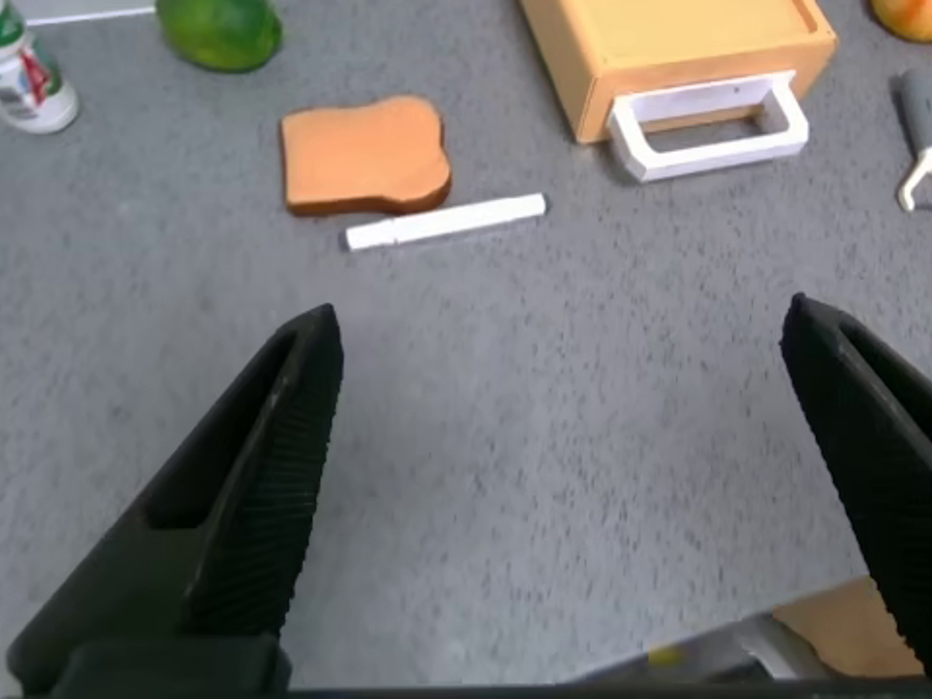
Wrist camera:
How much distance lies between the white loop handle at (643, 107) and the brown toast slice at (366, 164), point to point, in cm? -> Approximately 20.6 cm
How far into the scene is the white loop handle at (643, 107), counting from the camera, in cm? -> Approximately 46.0 cm
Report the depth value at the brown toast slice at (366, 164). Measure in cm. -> Approximately 44.0 cm
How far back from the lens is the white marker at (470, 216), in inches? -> Approximately 17.5 in
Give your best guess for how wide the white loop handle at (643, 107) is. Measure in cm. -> Approximately 6.4 cm
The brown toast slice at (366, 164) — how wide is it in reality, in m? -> Approximately 0.111 m
